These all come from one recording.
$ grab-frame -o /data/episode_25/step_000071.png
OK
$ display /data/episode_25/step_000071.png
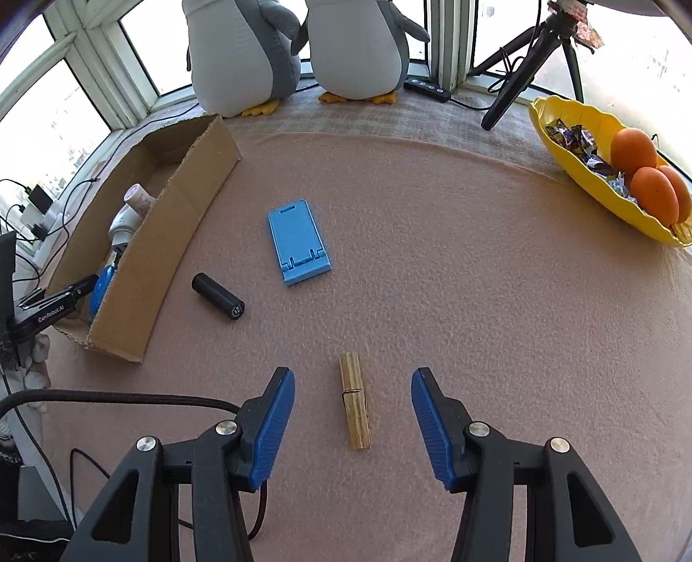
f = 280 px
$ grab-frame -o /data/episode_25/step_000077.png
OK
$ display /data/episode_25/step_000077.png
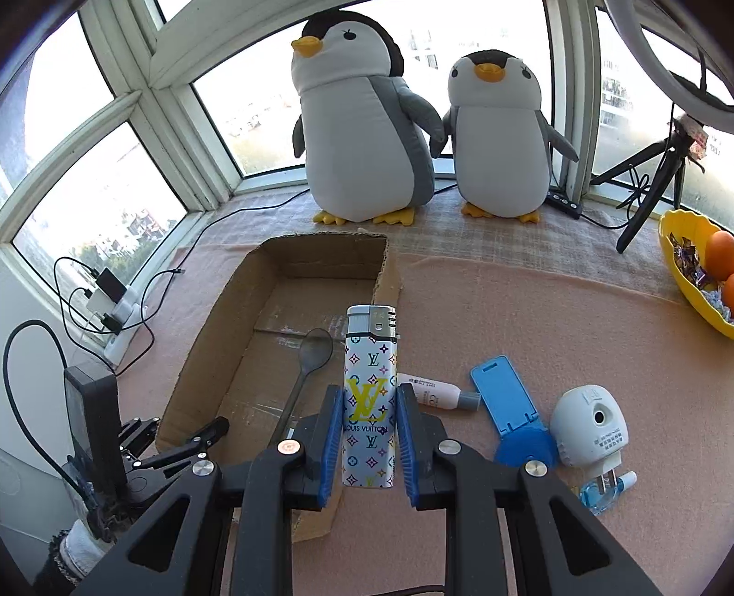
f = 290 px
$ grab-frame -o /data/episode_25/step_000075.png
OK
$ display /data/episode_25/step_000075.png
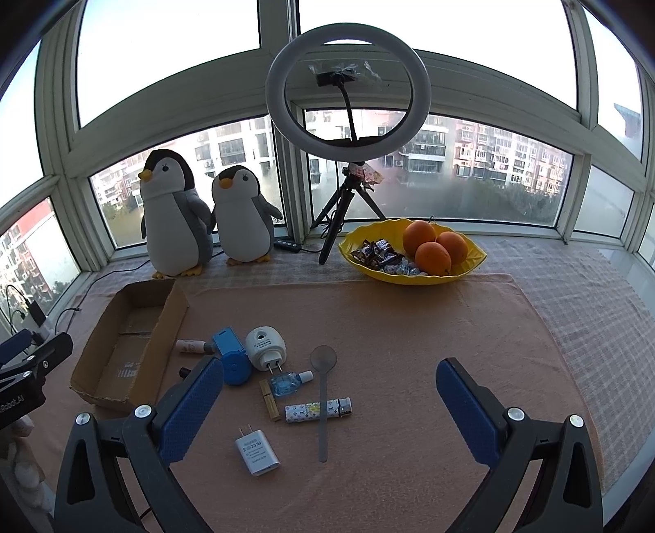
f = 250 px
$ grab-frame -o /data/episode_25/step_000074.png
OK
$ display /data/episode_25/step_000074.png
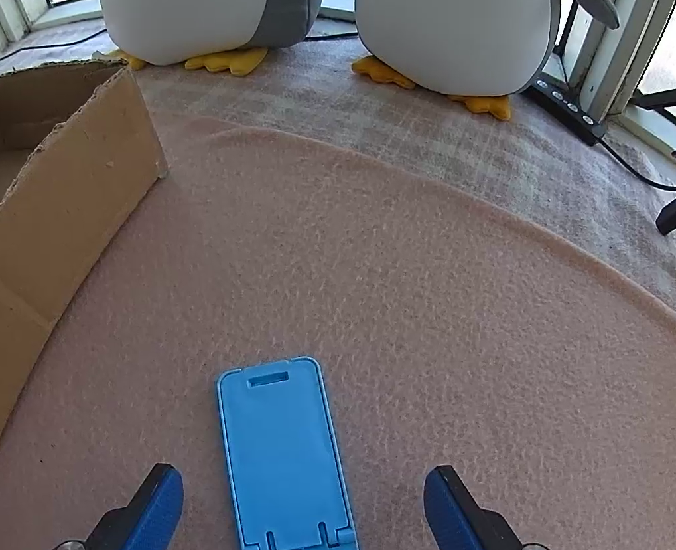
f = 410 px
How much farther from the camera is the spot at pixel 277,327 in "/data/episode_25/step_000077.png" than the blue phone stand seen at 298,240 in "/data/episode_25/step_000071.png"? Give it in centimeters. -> 7.8 centimeters
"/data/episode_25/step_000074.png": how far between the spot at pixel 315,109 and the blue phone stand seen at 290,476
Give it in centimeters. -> approximately 19.7 centimeters
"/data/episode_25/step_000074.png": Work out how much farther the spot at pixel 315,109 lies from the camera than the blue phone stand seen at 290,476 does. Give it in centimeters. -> approximately 11.4 centimeters
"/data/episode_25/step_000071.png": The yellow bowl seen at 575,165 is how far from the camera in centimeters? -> approximately 17.8 centimeters
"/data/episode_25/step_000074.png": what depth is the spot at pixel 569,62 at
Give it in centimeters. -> approximately 25.5 centimeters
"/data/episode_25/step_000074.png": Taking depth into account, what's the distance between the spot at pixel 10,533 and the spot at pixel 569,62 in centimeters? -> approximately 43.7 centimeters
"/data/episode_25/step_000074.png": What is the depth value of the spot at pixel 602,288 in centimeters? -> approximately 16.8 centimeters
